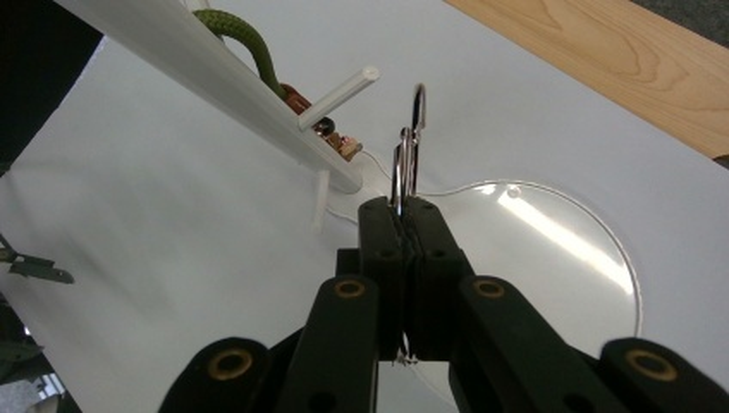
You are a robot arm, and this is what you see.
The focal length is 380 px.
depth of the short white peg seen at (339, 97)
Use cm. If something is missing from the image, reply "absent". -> I'd estimate 15.8 cm.
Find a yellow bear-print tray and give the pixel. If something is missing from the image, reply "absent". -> absent
